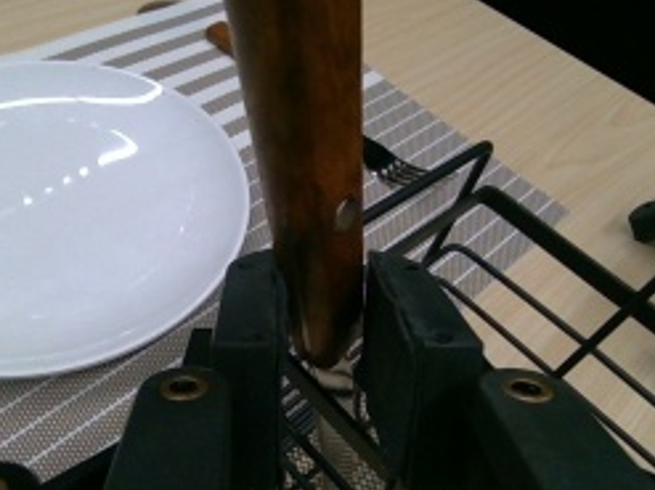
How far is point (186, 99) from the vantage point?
1.062 feet

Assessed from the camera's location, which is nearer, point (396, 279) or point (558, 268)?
point (396, 279)

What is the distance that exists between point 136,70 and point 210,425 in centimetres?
34.6

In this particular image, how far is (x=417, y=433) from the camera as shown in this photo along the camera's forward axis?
0.08 meters

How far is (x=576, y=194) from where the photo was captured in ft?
1.22

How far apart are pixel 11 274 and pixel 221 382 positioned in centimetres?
22.0

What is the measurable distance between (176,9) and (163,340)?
272 mm

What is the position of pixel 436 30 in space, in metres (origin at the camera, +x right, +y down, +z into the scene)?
(0.083, -0.167, 0.465)

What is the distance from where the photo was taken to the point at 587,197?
14.65 inches

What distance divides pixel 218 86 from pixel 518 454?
343mm

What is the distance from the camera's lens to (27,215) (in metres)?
0.27

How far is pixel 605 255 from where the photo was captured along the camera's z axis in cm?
34.3

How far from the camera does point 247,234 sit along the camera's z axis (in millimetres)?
296

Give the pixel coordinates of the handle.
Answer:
(298,115)

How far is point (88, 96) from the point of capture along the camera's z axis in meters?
0.32

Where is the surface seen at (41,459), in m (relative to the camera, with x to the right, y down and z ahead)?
(-0.109, 0.082, 0.206)

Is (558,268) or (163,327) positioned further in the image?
(558,268)

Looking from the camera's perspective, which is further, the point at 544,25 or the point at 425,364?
the point at 544,25
